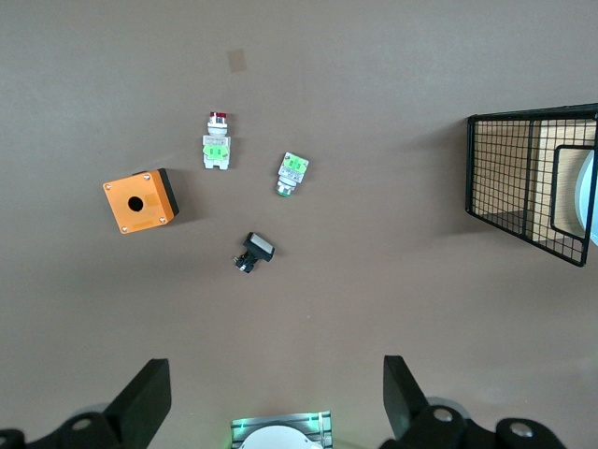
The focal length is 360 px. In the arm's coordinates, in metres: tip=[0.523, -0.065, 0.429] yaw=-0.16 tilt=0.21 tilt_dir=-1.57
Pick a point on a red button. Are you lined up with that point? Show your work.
Red button: pixel (216, 140)
Going straight down, the gripper lands at: (285, 191)
Offset right in the picture ≈ -0.099 m
Offset up in the picture ≈ 0.080 m
Picture right, in the arm's axes = (cos(yaw), sin(yaw)) = (cos(-0.16), sin(-0.16)) = (0.987, -0.159)
Picture up, in the arm's axes = (-sin(yaw), cos(yaw)) = (0.159, 0.987)
Move = offset right × picture right + offset up × picture up = -0.099 × (0.987, -0.159) + 0.080 × (0.159, 0.987) = (-0.085, 0.095) m
Goal = tip + move = (0.523, -0.065) + (-0.085, 0.095) = (0.438, 0.030) m
Distance to move = √((-0.085)² + 0.095²) = 0.127 m
Lined up (within 0.02 m)? 0.127 ≥ 0.02, so no
